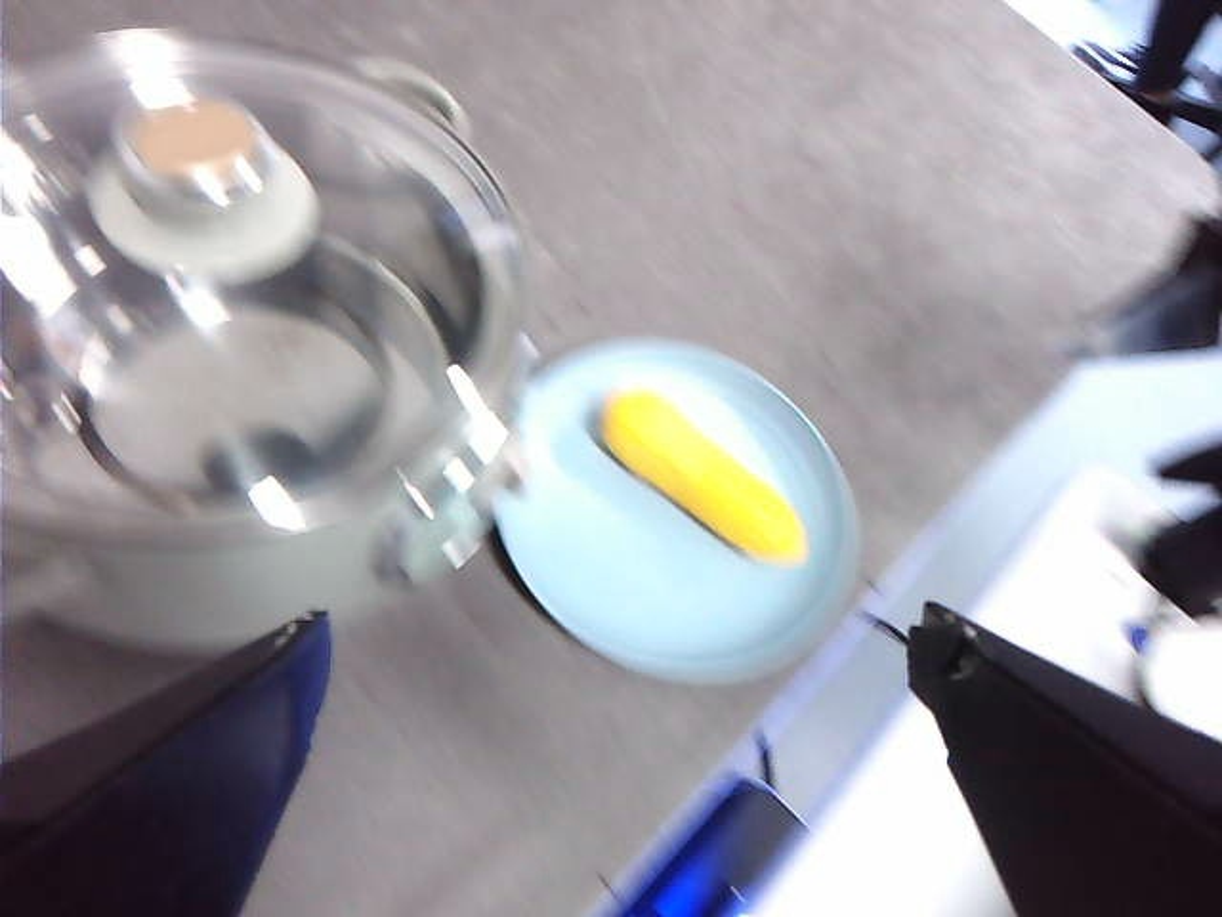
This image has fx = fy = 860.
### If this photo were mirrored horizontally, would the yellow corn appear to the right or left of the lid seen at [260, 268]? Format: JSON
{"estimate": "left"}

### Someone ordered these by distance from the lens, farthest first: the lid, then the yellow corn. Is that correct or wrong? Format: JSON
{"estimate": "wrong"}

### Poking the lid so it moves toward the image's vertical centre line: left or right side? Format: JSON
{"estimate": "left"}

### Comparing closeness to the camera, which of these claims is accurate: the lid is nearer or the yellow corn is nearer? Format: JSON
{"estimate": "the lid is nearer"}

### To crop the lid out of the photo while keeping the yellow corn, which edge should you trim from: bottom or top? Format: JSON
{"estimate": "top"}

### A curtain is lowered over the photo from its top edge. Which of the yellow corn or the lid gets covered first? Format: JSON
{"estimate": "the lid"}

